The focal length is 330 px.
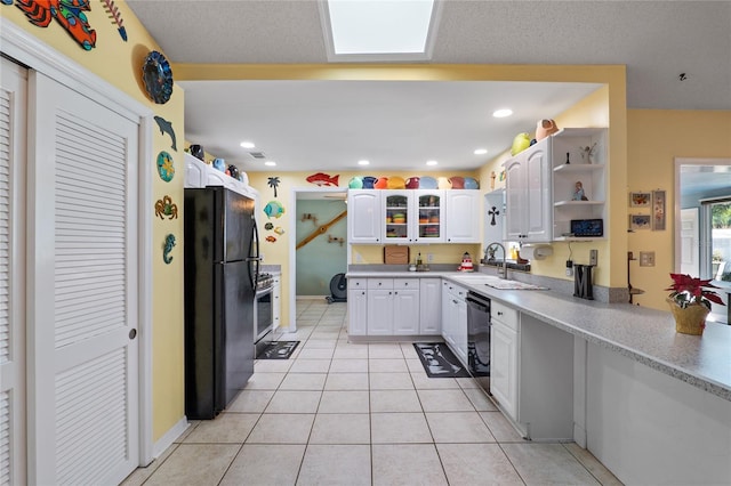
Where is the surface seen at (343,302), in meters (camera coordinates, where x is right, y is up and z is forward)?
(-0.51, -1.38, 7.47)

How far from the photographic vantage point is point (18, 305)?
1.25 metres

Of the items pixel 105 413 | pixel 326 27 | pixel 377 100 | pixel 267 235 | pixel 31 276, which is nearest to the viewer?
pixel 31 276

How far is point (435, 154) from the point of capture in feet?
13.4

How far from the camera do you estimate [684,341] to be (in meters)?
1.42

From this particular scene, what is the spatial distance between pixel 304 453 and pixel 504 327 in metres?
1.60

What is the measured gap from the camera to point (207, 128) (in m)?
3.19

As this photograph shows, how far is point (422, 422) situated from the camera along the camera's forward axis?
7.72ft

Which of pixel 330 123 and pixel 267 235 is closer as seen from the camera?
pixel 330 123

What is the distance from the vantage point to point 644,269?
9.29 ft

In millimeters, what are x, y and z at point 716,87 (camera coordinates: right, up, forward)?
(2725, 1210, 2525)

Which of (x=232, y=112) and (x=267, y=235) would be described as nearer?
(x=232, y=112)

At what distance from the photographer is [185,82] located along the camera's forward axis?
7.63 ft

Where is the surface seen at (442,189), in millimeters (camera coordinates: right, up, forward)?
(1125, 775, 4750)

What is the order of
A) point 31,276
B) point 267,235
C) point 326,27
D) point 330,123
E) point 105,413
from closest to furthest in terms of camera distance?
point 31,276
point 105,413
point 326,27
point 330,123
point 267,235

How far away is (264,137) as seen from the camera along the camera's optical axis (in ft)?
11.4

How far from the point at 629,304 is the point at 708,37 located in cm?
174

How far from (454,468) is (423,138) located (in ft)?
9.54

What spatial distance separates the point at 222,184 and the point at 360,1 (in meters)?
2.28

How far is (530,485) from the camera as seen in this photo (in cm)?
174

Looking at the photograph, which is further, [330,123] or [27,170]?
[330,123]

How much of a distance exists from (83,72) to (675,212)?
4.22 meters

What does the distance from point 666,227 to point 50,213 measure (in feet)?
13.7
